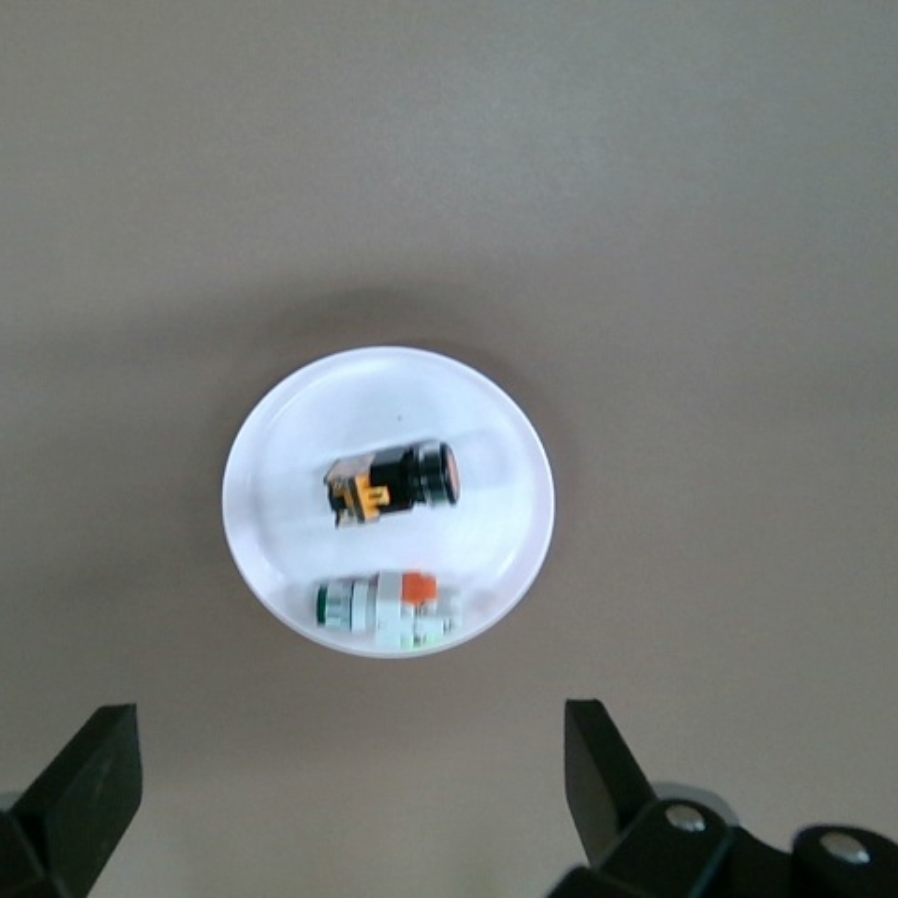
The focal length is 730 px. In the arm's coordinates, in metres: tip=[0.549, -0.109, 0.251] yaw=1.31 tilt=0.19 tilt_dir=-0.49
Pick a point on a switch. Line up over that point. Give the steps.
Switch: pixel (390, 483)
Where the gripper would land: (393, 425)
Error right in the picture ≈ -0.001 m
Error up in the picture ≈ -0.022 m
Picture right, in the arm's axes = (cos(yaw), sin(yaw)) = (cos(1.31), sin(1.31)) = (0.258, 0.966)
Picture up, in the arm's axes = (-sin(yaw), cos(yaw)) = (-0.966, 0.258)
Move = error right · picture right + error up · picture up = -0.001 · (0.258, 0.966) + (-0.022) · (-0.966, 0.258) = (0.021, -0.007) m
Goal = tip + move = (0.549, -0.109) + (0.021, -0.007) = (0.570, -0.116) m
Distance to move = √(0.021² + (-0.007)²) = 0.022 m
Lined up before moving (within 0.02 m)? 0.022 ≥ 0.02, so no
